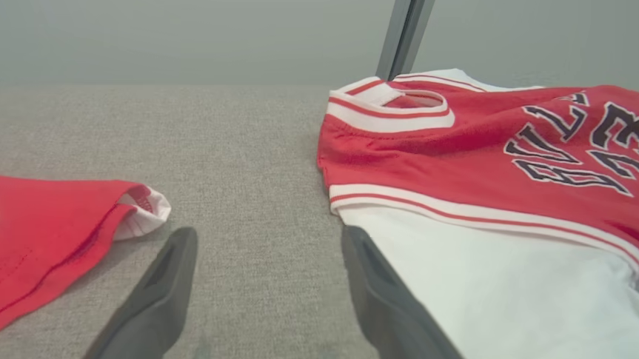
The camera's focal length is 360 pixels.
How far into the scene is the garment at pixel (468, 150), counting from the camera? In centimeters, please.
27.0 cm
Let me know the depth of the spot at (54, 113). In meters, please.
0.269 m
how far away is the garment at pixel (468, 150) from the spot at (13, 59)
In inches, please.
23.8 in
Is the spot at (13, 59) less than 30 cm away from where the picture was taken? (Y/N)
N
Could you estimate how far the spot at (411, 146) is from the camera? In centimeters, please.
25.0 cm
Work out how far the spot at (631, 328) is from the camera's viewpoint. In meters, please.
0.158 m
